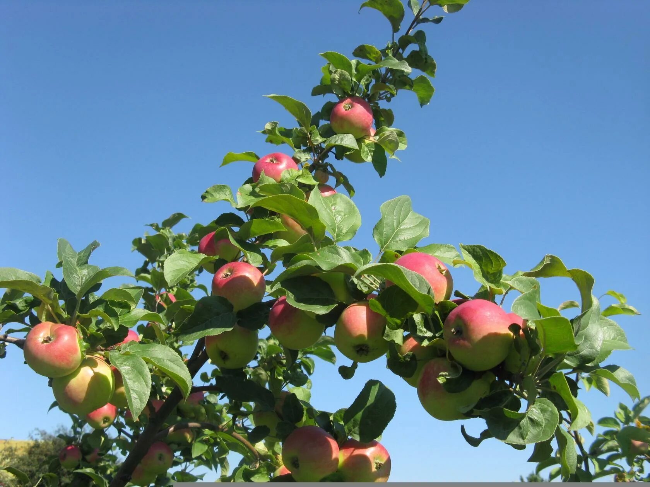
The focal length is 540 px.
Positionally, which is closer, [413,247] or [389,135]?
[413,247]

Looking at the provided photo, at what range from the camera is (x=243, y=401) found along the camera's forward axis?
6.42ft

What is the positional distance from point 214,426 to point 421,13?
7.32 ft

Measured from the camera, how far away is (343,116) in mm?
2479

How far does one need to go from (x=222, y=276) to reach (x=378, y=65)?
1241mm

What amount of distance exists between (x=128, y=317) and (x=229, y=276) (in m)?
0.41

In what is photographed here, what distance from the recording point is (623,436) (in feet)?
8.98

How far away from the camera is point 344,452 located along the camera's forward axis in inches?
69.7

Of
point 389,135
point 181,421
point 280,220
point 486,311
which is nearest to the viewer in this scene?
point 486,311

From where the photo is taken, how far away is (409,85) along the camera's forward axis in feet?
8.76

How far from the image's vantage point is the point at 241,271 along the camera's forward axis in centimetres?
192

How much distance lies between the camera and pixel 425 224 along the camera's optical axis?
1.93 metres

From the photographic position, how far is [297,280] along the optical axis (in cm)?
162

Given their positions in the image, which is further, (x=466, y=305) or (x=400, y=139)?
(x=400, y=139)

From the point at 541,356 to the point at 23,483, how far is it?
3191mm

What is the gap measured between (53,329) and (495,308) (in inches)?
56.5

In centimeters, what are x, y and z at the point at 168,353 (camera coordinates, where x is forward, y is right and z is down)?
(174, -51, 36)

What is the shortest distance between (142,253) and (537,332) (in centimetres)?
298

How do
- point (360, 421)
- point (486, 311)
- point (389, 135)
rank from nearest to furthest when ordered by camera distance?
point (486, 311) < point (360, 421) < point (389, 135)

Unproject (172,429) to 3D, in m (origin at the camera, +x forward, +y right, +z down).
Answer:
(2.36, -0.67, 0.82)

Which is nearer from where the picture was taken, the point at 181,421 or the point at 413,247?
the point at 413,247

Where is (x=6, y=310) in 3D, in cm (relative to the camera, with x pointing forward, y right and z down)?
(199, -118, 25)

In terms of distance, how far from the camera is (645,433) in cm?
262
